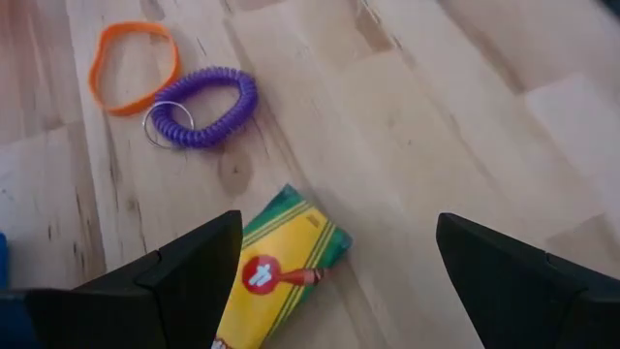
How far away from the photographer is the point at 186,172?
0.152 m

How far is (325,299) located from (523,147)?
4.88 inches

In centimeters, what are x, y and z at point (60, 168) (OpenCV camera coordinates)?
(-12.4, -0.4, 15.3)

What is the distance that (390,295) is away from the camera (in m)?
0.129

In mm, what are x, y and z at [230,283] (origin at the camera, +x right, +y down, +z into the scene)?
(-25, 32, 94)

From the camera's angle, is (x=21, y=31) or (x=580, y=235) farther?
(x=21, y=31)

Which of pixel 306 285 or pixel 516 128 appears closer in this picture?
pixel 306 285

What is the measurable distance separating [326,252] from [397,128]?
0.077 metres

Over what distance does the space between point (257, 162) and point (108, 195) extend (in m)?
0.072

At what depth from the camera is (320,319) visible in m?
0.125

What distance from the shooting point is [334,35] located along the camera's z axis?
18.9cm

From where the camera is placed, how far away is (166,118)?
0.155 metres

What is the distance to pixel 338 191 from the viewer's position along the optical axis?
0.148 meters

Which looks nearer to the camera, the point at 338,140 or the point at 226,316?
the point at 226,316

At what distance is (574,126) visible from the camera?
0.534 ft

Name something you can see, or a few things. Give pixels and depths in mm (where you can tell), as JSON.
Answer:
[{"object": "orange band", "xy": [131, 66]}, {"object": "yellow-and-green crayon box", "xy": [281, 276], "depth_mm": 119}]

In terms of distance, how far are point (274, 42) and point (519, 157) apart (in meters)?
0.148

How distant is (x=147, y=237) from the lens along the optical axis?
0.456 feet
